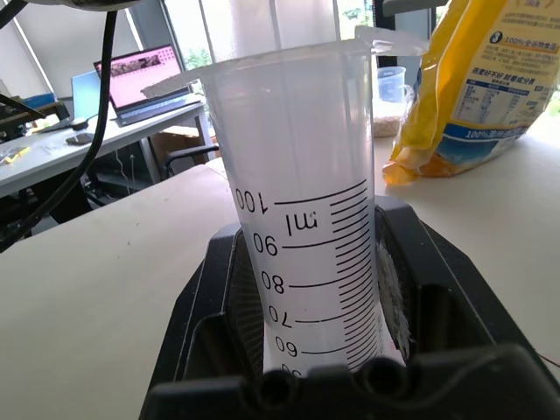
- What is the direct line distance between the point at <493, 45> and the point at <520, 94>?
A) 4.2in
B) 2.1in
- B
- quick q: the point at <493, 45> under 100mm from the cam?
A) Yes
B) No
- B
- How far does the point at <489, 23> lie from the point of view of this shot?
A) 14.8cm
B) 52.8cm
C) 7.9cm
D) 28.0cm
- D
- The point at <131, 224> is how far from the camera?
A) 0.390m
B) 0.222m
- A
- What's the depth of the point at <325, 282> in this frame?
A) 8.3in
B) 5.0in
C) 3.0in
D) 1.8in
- C
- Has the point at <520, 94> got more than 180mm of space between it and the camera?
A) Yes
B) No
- A
